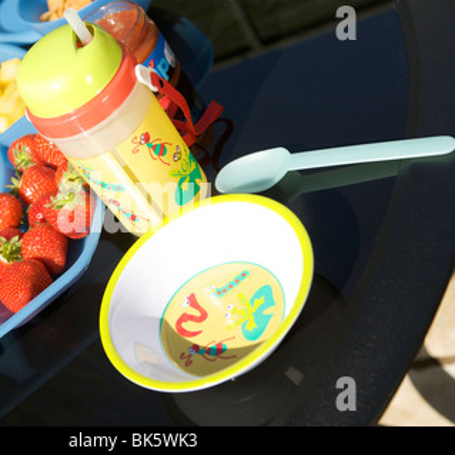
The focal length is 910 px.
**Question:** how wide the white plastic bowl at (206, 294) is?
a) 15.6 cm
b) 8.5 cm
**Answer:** a)

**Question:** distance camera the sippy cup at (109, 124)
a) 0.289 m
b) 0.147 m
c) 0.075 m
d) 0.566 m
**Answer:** d)

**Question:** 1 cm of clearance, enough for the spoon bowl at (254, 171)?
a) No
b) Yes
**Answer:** a)

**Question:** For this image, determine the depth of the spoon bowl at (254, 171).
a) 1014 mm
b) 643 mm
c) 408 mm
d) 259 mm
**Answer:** b)

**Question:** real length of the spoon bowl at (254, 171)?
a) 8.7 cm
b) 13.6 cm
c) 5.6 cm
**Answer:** c)

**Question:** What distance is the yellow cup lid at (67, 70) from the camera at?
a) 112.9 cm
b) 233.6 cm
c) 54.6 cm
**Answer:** c)

